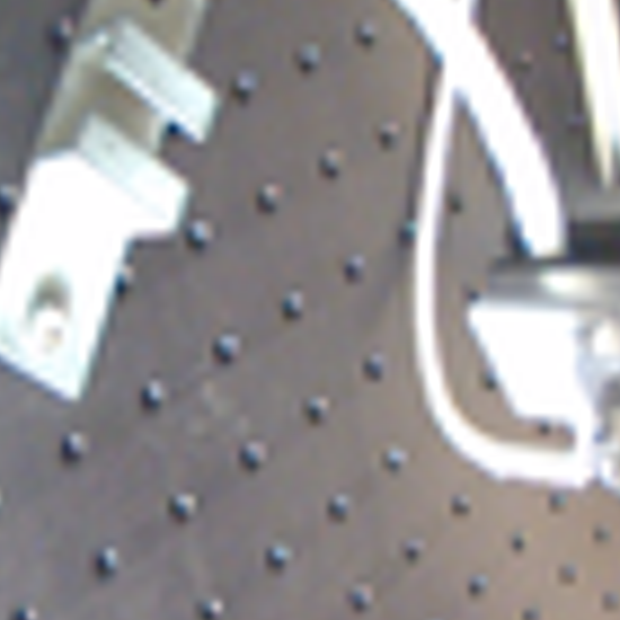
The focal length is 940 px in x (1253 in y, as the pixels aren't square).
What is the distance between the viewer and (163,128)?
0.25 meters

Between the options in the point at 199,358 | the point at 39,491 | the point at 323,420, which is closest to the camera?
the point at 39,491

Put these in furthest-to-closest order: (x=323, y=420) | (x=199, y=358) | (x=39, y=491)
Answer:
(x=323, y=420) > (x=199, y=358) > (x=39, y=491)

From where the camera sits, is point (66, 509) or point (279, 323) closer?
point (66, 509)

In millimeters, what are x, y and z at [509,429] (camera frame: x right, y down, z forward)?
(74, 33, 342)

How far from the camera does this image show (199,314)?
0.843 ft

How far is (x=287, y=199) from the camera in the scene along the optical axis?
0.28 metres

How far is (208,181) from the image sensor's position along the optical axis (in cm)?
25.8

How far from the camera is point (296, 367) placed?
278 millimetres

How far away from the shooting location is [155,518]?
249mm

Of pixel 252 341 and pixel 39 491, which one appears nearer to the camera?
pixel 39 491

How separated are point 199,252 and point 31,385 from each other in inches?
2.19

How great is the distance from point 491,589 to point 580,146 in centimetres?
13.8

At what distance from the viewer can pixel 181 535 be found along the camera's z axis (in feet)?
0.83

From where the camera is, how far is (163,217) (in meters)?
0.22

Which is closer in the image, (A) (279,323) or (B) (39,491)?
(B) (39,491)

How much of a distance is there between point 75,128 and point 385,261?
0.369ft

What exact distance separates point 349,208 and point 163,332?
0.234ft

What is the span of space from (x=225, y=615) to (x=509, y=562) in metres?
0.13

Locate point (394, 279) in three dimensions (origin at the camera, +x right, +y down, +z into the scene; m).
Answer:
(0.027, -0.008, 0.303)

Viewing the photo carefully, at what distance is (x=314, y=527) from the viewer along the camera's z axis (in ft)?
0.93

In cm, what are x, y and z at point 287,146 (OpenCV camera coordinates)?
(-0.7, -3.6, 27.5)

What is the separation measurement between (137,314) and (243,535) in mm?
59
